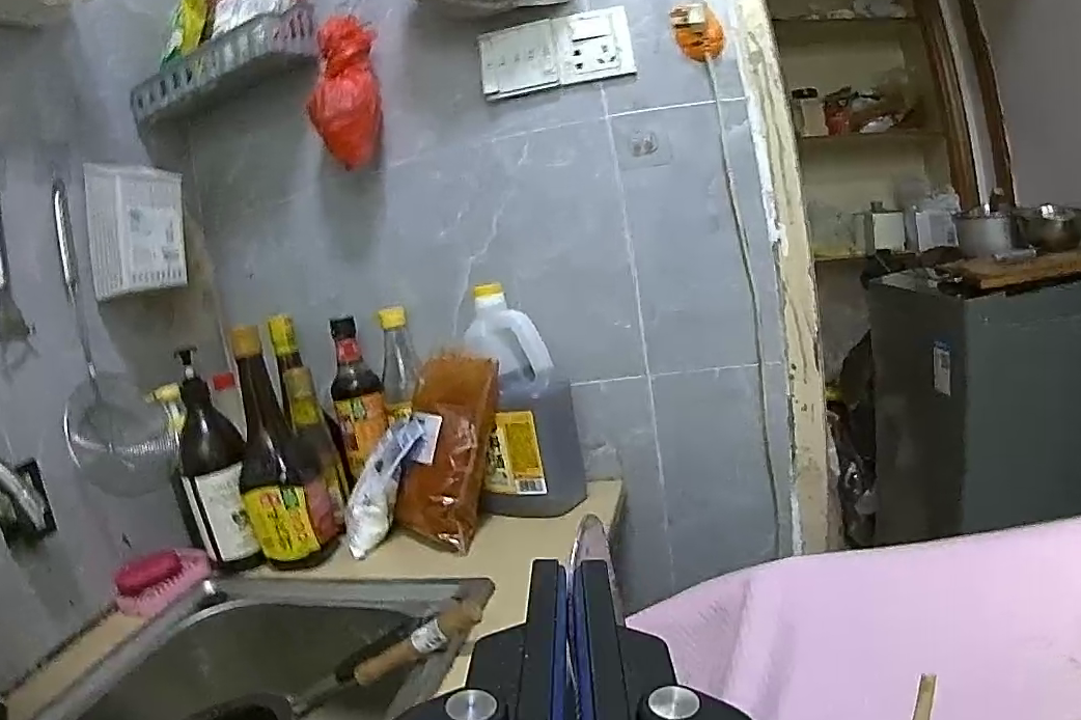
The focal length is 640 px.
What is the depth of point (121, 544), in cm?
61.3
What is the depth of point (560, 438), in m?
0.688
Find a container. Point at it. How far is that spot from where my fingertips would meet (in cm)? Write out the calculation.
Where the fingertips would meet: pixel (562, 583), depth ≈ 13.1 cm
Container: pixel (536, 469), depth ≈ 67.2 cm
Ahead = object depth − fingertip depth = 67.2 − 13.1 = 54.1 cm
Right of the fingertips ≈ -2.8 cm
Down from the fingertips ≈ 2.1 cm
Total distance = √(ahead² + right² + down²) = √(54.1² + (-2.8)² + 2.1²) = 54.2 cm
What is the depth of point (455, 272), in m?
0.737
